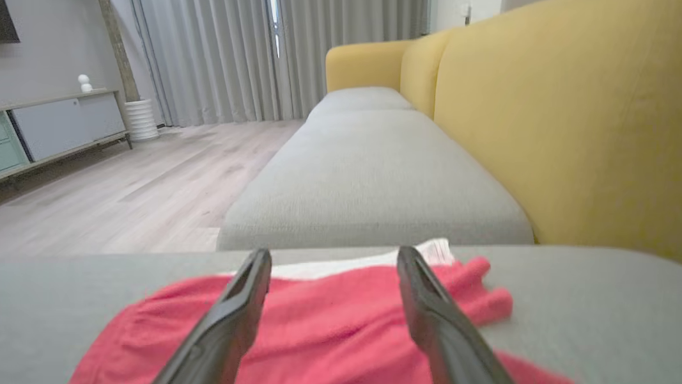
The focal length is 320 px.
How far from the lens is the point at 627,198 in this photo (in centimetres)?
43.2

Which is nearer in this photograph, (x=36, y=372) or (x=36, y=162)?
(x=36, y=372)

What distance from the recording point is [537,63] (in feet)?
1.972

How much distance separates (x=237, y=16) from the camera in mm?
3273

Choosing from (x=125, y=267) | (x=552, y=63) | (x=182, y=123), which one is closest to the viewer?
(x=125, y=267)

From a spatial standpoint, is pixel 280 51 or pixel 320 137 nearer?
pixel 320 137

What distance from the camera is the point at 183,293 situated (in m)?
0.233

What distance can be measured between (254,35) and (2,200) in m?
2.519

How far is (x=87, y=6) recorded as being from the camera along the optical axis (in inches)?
106.98

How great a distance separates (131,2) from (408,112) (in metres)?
3.410

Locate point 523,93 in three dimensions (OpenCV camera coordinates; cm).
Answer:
(35.0, -18.8, 64.1)

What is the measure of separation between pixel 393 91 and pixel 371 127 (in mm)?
1281

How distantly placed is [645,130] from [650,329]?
27.8 cm

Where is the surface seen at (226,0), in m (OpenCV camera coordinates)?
(-1.114, -1.850, 3.233)

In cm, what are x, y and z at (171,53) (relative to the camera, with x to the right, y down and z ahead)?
(-177.9, -144.7, 341.3)

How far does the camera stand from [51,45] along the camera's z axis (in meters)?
2.362

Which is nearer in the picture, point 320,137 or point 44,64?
point 320,137

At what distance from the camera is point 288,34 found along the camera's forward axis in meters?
3.306

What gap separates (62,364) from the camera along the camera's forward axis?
214 millimetres

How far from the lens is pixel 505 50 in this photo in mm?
754

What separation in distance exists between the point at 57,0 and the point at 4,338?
3.305 metres

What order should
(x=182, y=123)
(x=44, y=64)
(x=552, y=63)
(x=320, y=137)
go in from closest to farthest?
(x=552, y=63), (x=320, y=137), (x=44, y=64), (x=182, y=123)

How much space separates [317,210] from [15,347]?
0.406 meters
